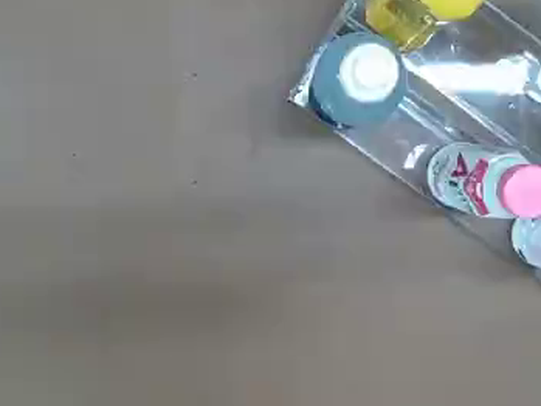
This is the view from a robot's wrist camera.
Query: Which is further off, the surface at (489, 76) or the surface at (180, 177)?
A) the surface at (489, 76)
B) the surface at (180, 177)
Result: B
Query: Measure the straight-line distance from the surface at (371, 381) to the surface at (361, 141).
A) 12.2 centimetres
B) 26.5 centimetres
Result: B
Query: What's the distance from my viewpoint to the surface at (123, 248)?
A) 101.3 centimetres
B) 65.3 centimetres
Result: B
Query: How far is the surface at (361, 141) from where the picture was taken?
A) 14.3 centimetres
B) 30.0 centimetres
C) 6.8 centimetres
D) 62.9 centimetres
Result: D
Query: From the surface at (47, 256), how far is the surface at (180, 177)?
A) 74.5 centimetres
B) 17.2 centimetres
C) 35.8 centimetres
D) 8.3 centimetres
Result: B
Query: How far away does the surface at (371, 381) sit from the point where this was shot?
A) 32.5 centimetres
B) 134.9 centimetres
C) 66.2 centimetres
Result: C
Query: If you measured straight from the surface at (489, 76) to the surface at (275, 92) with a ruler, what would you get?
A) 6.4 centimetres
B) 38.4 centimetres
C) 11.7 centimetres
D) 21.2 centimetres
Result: D
